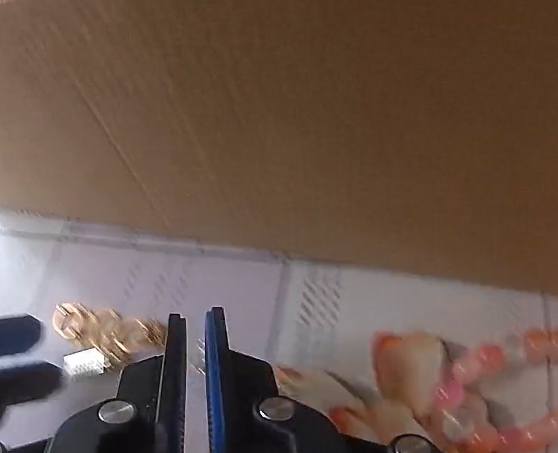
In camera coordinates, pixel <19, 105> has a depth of 11.4 cm.
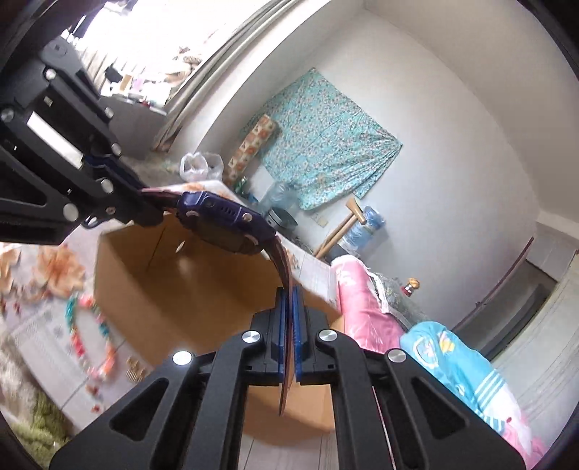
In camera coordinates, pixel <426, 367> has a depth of 46.8 cm.
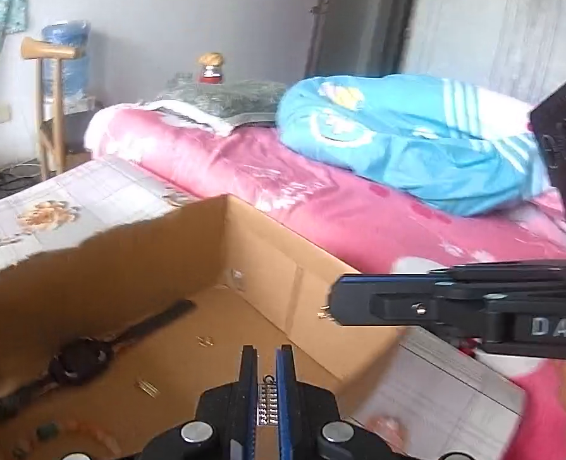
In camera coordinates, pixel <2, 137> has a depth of 161.2 cm.
